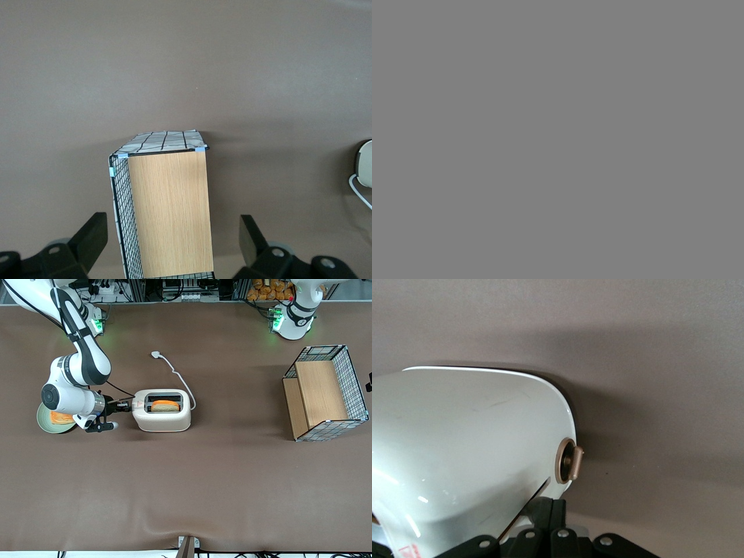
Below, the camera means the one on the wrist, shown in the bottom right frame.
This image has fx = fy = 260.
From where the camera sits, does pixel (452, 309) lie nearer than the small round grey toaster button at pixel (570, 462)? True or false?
False

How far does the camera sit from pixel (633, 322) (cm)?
The camera is separated from pixel (633, 322) by 20.4 centimeters.

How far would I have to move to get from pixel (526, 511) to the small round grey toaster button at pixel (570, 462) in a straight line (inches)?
A string stretched from pixel (526, 511) to the small round grey toaster button at pixel (570, 462) would measure 2.7 inches.

